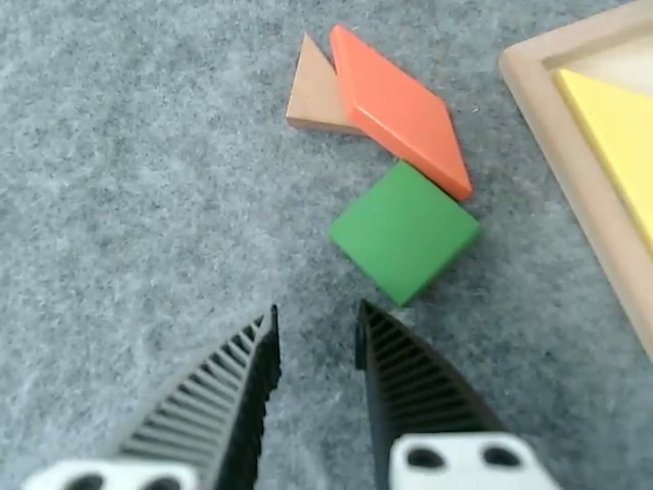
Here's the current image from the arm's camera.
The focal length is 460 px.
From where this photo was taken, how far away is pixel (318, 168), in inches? 6.3 in.
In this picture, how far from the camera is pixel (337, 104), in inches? 6.2 in.
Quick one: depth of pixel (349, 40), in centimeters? 15.5 cm.
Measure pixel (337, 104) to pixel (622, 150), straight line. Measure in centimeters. 8.7 cm.
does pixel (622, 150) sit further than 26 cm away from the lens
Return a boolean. False
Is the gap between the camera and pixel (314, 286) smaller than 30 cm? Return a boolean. True
